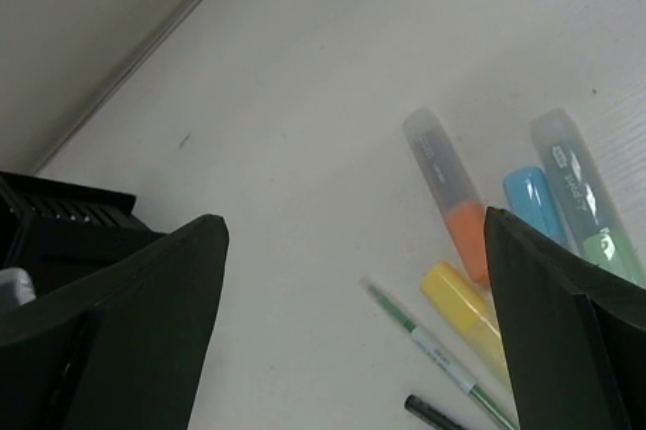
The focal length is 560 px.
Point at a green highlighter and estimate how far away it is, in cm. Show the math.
Position in the image: (580, 193)
Opposite edges: (564, 216), (608, 196)
Apparent span = √((608 − 564)² + (216 − 196)²) = 48 px
True span ≈ 2.4 cm
Depth = focal length × true span / apparent span = 560 × 2.4 / 48 = 28.0 cm
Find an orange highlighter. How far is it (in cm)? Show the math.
Position in the image: (448, 181)
Opposite edges: (438, 204), (474, 188)
Apparent span = √((474 − 438)² + (204 − 188)²) = 39 px
True span ≈ 2.5 cm
Depth = focal length × true span / apparent span = 560 × 2.5 / 39 = 35.9 cm
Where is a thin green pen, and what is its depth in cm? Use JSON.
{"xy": [423, 338], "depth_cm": 33.6}
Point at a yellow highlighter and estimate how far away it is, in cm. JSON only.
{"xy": [451, 294], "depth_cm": 31.3}
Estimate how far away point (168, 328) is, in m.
0.108
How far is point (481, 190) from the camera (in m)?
0.336
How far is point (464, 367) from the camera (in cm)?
31.7
